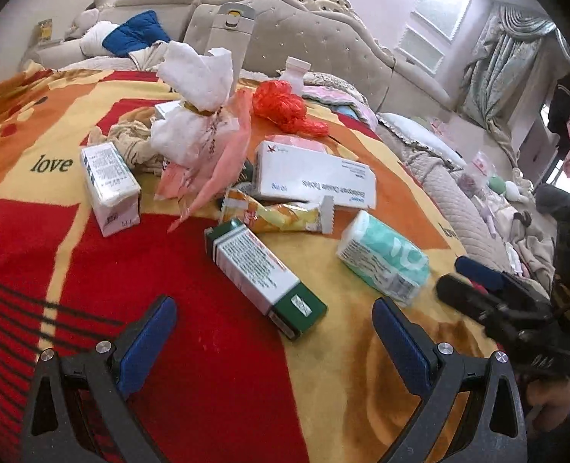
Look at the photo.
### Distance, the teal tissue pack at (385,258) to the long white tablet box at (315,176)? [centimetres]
Roughly 8.5 cm

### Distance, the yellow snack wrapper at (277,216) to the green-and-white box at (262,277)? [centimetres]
Roughly 5.5 cm

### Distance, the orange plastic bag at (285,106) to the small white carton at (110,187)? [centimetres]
Roughly 24.7 cm

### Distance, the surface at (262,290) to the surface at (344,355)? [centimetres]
Roughly 6.4 cm

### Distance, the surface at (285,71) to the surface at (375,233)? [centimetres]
Roughly 31.6 cm

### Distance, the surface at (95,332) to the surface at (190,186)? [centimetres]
Roughly 10.9 cm

